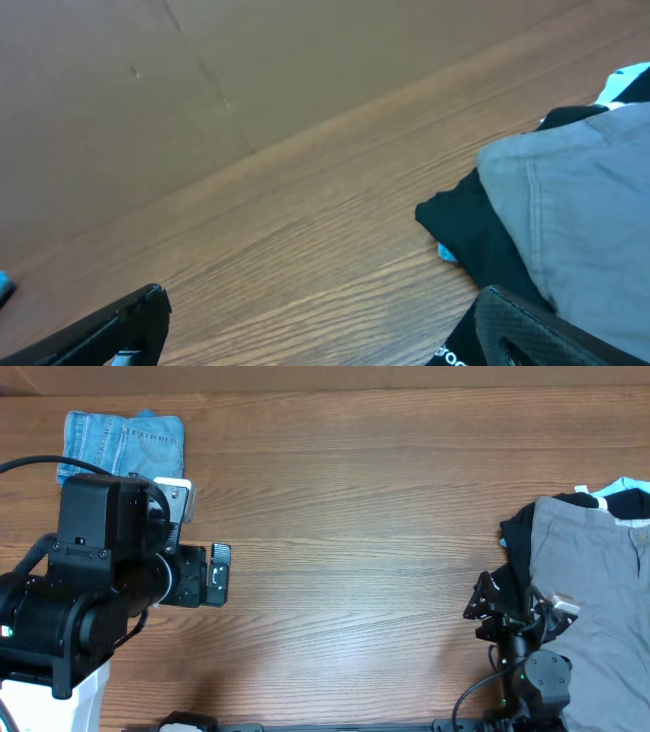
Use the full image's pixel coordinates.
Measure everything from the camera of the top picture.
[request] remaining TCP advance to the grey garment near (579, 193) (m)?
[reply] Around 0.145 metres.
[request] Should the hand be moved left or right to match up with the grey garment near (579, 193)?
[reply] Right.
